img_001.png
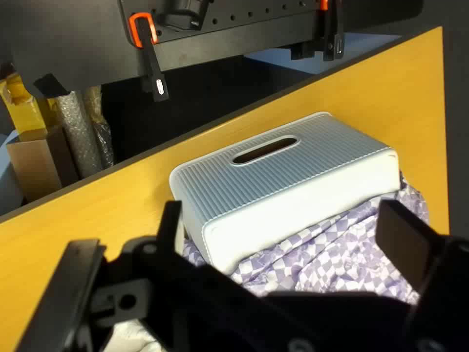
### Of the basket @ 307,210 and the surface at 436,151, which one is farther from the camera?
The surface at 436,151

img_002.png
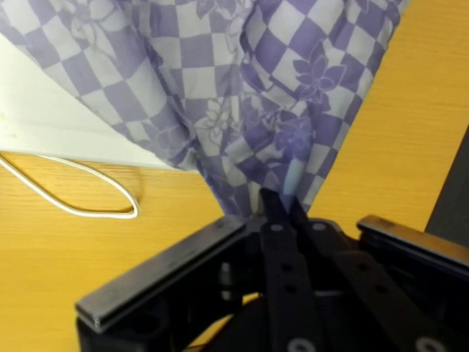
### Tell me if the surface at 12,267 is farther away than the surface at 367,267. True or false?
True

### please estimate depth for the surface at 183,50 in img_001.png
0.482 m

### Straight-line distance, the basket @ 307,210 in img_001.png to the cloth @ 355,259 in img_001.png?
0.103 m

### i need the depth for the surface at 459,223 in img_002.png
0.498 m

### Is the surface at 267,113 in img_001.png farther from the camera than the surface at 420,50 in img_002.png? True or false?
True

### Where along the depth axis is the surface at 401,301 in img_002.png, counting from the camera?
0.084 m

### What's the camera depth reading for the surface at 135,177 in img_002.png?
0.416 m

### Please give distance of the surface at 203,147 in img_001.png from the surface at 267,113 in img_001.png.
0.113 m

